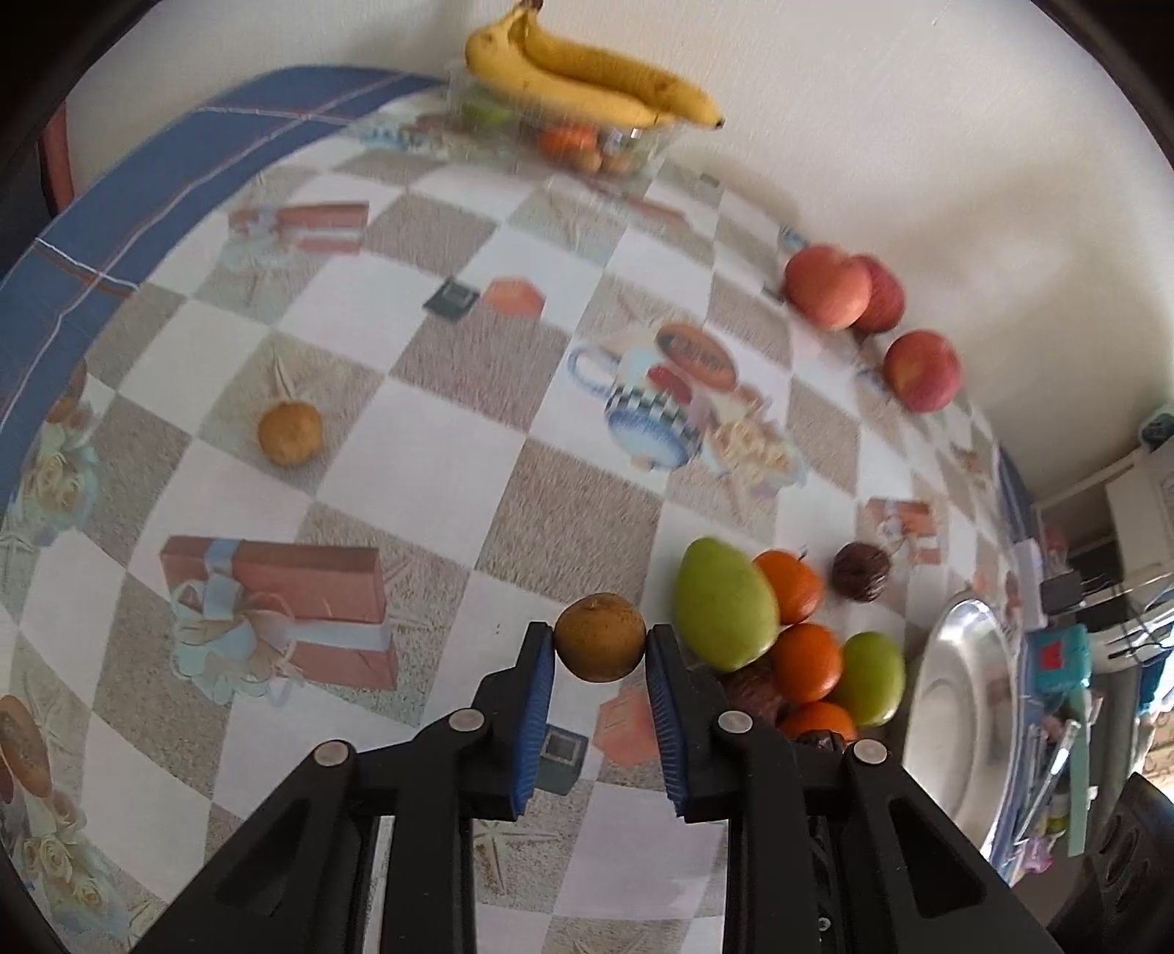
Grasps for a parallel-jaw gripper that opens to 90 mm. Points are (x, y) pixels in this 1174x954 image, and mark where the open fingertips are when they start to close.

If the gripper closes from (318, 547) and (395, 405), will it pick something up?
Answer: No

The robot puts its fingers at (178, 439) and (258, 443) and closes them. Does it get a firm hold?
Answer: No

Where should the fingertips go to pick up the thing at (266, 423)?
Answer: [[244, 476], [347, 414]]

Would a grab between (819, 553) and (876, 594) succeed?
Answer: Yes

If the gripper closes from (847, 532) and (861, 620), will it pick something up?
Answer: Yes

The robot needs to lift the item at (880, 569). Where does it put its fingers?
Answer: [[835, 531], [864, 616]]

